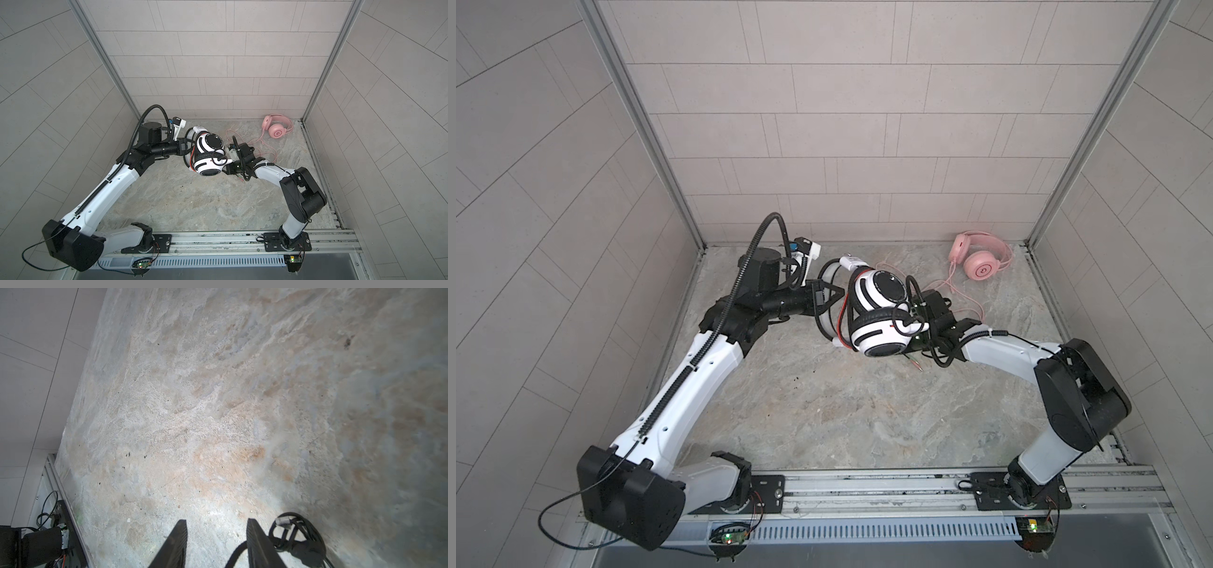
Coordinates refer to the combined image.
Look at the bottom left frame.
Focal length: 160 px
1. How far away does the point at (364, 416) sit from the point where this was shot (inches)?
5 inches
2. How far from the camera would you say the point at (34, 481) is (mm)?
529 millimetres
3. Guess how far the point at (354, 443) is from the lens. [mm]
122 millimetres
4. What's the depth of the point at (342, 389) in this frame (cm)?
13 centimetres
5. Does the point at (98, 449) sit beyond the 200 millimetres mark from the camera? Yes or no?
yes
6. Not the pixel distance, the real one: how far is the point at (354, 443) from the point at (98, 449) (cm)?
43 centimetres
